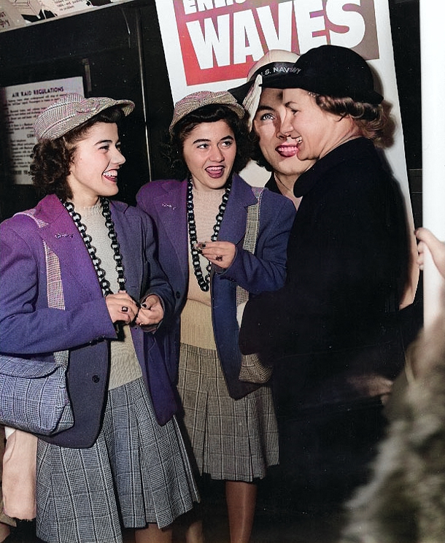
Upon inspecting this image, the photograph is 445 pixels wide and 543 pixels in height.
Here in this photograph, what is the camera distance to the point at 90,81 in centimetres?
235

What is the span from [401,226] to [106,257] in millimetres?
996

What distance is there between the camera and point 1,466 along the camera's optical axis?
2.51 meters

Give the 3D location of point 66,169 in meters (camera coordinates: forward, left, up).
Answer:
(2.26, 0.53, 0.34)

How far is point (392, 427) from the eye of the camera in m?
2.30

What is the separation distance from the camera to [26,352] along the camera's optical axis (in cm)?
229

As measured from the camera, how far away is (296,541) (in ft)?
7.99

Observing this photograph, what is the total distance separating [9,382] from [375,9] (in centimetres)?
173

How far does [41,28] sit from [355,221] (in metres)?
1.33

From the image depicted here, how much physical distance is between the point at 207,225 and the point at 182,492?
3.19 feet

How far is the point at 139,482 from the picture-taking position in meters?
2.37

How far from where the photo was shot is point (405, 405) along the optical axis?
7.48 feet

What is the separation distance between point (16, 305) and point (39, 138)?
584 millimetres

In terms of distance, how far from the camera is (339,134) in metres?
2.20

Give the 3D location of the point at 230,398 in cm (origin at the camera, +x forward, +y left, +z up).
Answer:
(237, -3, -45)

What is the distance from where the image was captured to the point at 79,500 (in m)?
2.31

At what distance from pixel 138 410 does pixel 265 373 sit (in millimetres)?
467

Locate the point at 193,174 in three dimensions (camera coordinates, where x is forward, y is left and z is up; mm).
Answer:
(2314, 100, 336)
